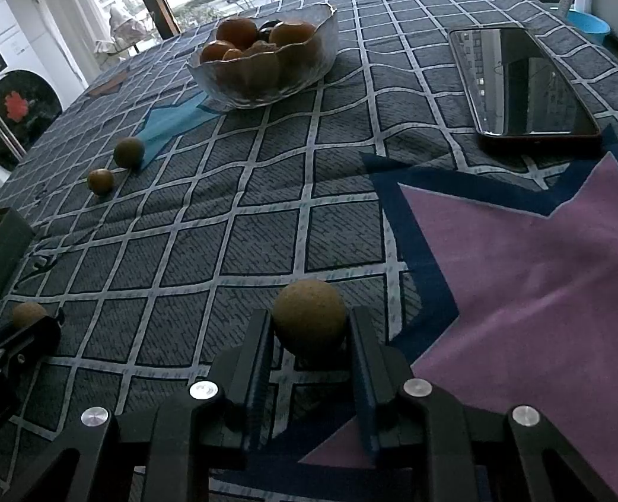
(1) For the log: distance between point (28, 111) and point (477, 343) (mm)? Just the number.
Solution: 1801
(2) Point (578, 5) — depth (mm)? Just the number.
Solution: 1102
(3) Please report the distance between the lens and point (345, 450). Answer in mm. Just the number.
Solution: 105
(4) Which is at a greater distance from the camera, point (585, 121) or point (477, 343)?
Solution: point (585, 121)
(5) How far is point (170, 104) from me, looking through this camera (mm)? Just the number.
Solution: 335
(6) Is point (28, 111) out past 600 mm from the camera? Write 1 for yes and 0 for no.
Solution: 1
